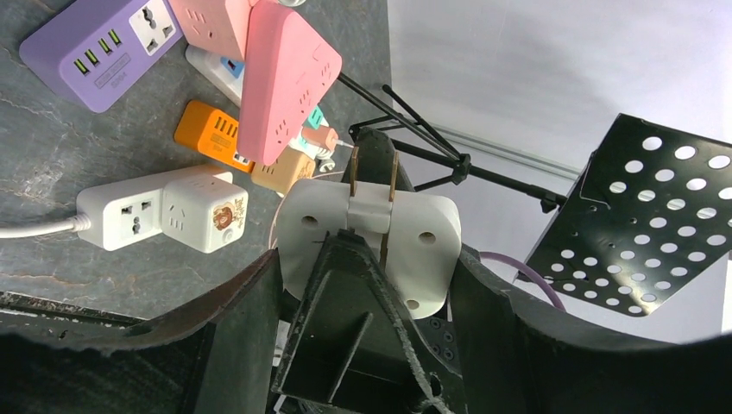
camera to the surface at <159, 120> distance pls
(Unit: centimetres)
35.6 centimetres

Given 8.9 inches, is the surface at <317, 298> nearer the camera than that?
Yes

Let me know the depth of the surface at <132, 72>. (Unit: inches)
11.1 inches

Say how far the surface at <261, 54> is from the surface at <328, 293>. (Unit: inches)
9.3 inches

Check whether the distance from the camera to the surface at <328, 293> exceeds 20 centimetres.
No

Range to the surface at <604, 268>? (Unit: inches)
27.3 inches

